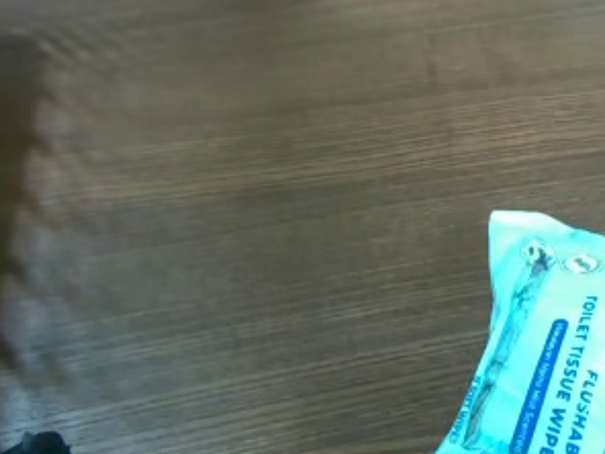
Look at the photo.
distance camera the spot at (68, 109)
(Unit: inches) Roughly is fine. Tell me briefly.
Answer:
The spot at (68, 109) lies at roughly 14 in from the camera.
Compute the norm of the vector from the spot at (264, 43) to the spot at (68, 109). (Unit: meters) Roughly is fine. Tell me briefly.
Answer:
A string stretched from the spot at (264, 43) to the spot at (68, 109) would measure 0.10 m.
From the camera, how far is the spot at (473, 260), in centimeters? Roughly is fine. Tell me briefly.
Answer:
Seen from the camera, the spot at (473, 260) lies at a depth of 26 cm.
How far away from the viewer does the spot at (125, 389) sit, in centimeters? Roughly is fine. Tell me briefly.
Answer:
In camera coordinates, the spot at (125, 389) has a depth of 25 cm.
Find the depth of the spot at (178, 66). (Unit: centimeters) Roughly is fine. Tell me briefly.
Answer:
In this image, the depth of the spot at (178, 66) is roughly 36 cm.
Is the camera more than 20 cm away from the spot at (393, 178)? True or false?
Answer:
true
